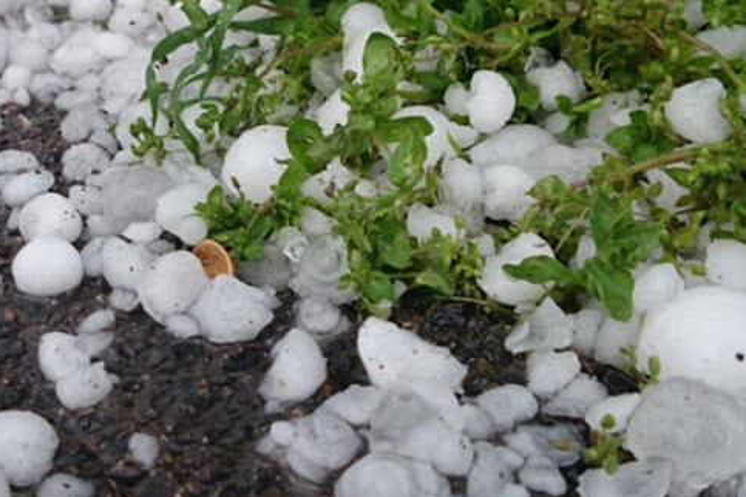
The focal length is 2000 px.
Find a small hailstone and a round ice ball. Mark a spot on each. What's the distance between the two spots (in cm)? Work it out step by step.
Small hailstone: at (405, 357), depth ≈ 45.6 cm
Round ice ball: at (712, 338), depth ≈ 43.2 cm
Difference across the image ≈ 6.4 cm
Depth difference = 45.6 − 43.2 = 2.4 cm
Distance = √(difference across the image² + depth difference²) = √(6.4² + 2.4²) = 6.8 cm
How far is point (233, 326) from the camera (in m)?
0.473
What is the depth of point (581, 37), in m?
0.499
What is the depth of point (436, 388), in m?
0.445
